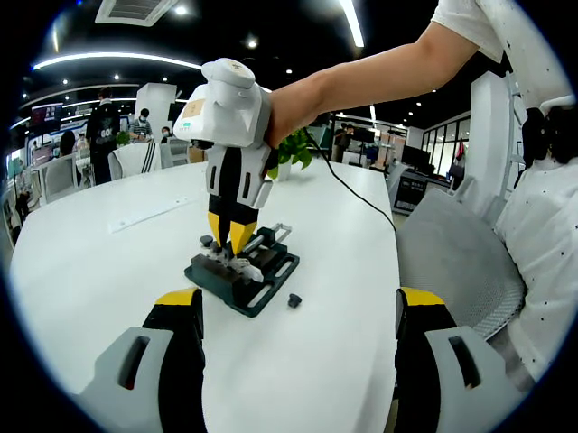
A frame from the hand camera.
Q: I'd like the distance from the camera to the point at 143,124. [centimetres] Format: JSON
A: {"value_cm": 279.3}
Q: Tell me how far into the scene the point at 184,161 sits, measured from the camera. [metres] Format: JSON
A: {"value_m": 2.806}
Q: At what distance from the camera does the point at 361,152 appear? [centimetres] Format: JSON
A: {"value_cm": 468.8}
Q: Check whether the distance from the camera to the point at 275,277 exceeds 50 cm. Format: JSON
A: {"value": false}
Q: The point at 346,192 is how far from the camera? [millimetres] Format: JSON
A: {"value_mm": 850}
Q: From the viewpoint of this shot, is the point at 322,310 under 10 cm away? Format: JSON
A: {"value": false}
